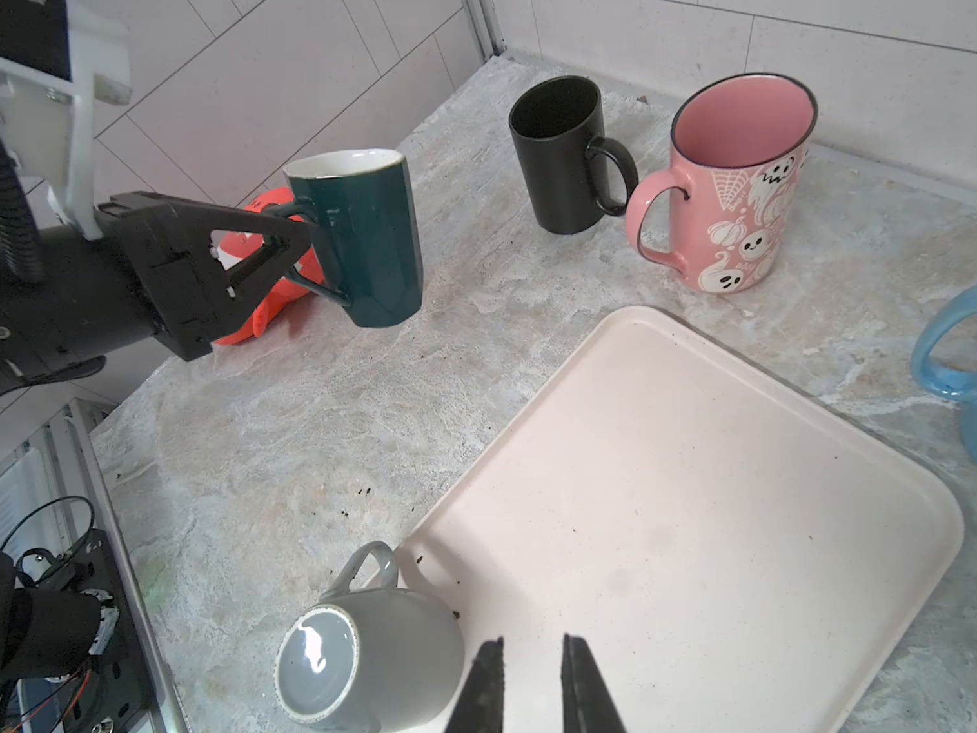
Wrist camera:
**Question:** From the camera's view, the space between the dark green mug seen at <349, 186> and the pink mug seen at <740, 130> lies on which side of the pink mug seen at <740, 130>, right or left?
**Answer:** left

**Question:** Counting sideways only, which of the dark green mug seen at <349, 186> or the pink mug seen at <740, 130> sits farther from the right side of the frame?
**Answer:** the dark green mug

